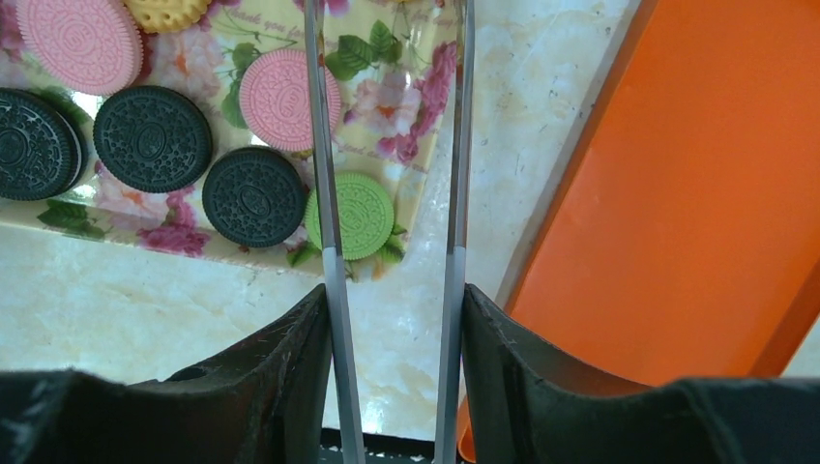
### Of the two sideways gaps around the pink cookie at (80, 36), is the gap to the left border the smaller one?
Yes

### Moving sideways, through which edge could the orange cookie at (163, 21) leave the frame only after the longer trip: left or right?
Right

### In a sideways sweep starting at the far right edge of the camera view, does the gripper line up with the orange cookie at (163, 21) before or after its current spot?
After

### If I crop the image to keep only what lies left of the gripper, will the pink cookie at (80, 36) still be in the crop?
Yes

